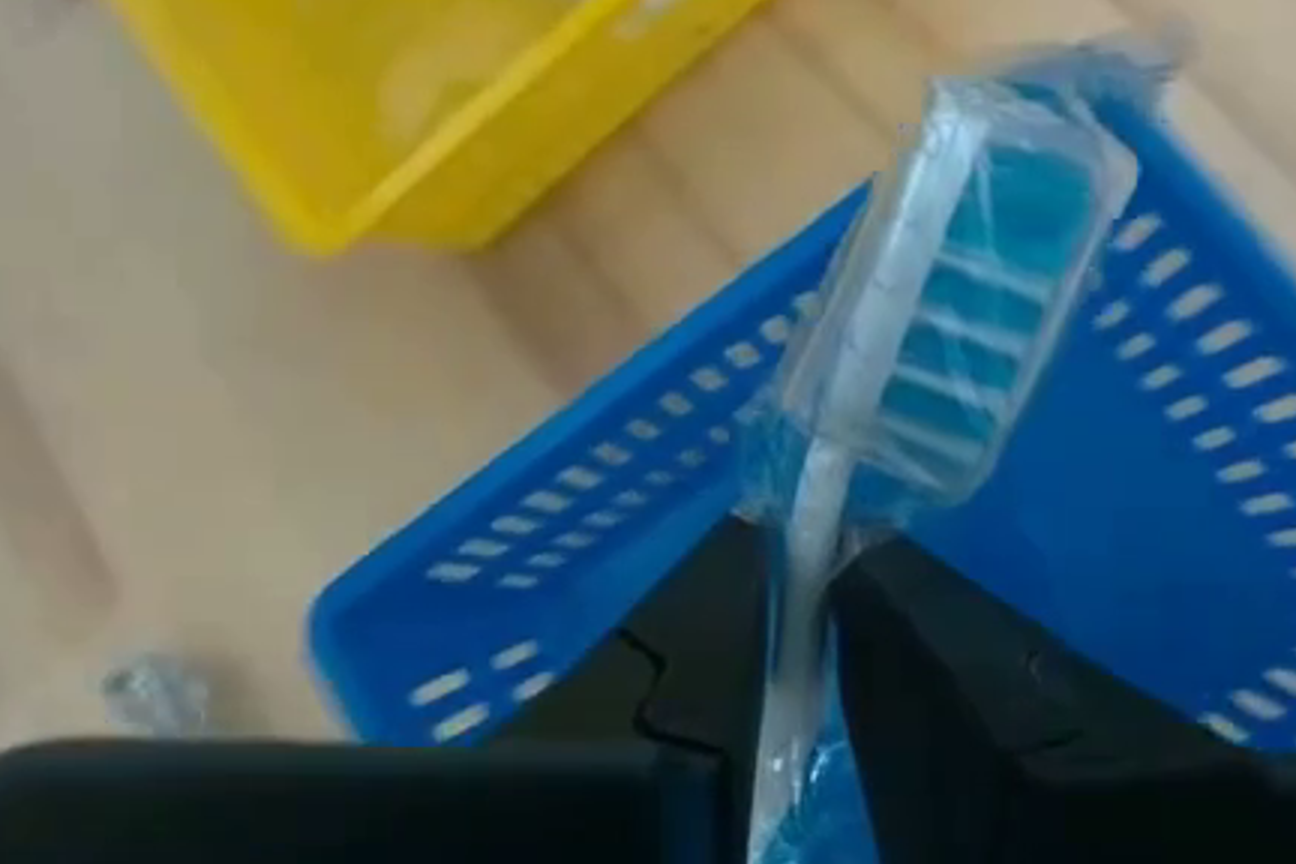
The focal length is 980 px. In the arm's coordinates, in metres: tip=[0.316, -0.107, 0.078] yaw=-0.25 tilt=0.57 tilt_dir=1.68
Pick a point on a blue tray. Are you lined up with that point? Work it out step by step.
Blue tray: pixel (1231, 520)
Spot straight below the gripper: (874, 545)
Error right in the image ~ 0.066 m
Error up in the image ~ 0.004 m
Image right, in the arm's axes = (cos(yaw), sin(yaw)) = (cos(-0.25), sin(-0.25)) = (0.969, -0.247)
Image up, in the arm's axes = (-sin(yaw), cos(yaw)) = (0.247, 0.969)
Move = error right * image right + error up * image up = 0.066 * (0.969, -0.247) + 0.004 * (0.247, 0.969) = (0.065, -0.012) m
New position = tip + move = (0.316, -0.107) + (0.065, -0.012) = (0.381, -0.119) m
Length of the move = sqrt(0.065**2 + (-0.012)**2) = 0.066 m
Lined up (within 0.02 m)? 0.066 >= 0.02, so no
